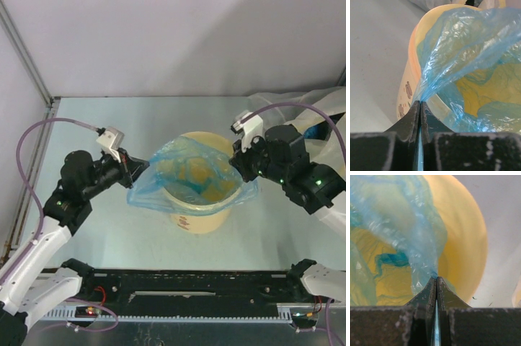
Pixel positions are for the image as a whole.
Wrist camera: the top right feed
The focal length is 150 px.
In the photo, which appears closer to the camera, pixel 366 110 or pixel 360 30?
pixel 366 110

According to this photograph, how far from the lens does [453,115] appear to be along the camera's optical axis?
16.3cm

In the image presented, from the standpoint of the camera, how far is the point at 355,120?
34.2cm

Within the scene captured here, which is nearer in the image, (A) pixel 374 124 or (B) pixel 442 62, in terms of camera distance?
(B) pixel 442 62

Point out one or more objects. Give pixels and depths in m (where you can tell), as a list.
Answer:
- film (469, 46)
- bin (407, 89): 0.233 m

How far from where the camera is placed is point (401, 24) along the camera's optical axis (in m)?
0.546

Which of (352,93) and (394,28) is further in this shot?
(394,28)

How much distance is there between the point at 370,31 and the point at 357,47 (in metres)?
0.081

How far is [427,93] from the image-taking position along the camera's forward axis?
0.483ft

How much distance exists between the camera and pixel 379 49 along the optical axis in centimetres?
46.1

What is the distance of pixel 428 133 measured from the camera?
7.4 cm

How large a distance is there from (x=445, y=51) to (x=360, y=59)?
32.9cm

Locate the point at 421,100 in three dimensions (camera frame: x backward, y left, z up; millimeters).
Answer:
(-142, 13, -14)

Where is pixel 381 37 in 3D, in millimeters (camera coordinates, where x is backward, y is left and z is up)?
(-484, 177, 155)

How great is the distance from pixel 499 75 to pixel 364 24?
43.9cm

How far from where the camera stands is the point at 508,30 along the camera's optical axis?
0.208m

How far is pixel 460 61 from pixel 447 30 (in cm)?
4.7

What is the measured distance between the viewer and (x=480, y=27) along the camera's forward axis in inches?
8.13
